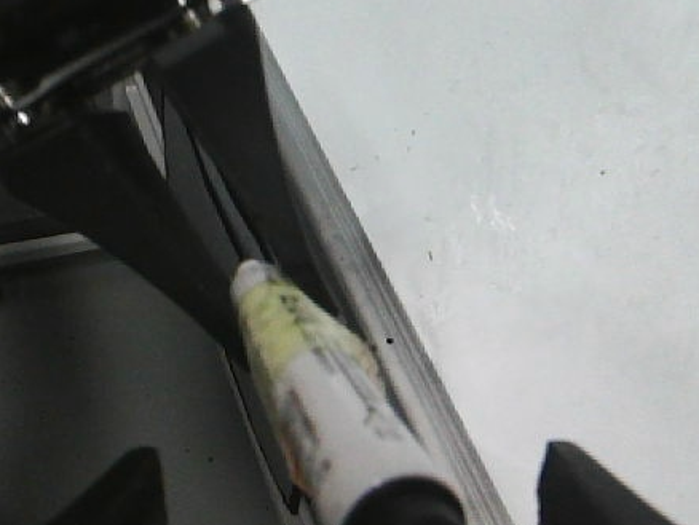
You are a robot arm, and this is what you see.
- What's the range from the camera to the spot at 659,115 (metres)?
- 0.288 metres.
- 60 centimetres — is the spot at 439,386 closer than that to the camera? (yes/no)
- Yes.
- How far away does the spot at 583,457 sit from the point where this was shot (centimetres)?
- 10.1 centimetres.
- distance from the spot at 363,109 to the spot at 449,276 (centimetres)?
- 9.6 centimetres.
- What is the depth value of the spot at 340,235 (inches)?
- 13.7 inches.
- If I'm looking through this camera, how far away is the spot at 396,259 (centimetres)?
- 33.1 centimetres.
